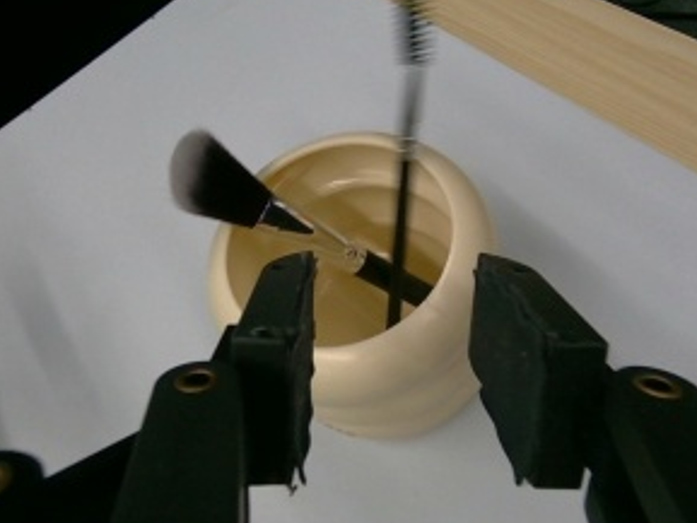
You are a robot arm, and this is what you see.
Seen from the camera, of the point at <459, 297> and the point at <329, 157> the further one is the point at <329, 157>.
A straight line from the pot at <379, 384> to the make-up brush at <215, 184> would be 8.3 centimeters long.
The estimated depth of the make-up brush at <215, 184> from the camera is 17.1 centimeters.
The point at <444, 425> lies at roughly 23.2 centimeters from the camera.
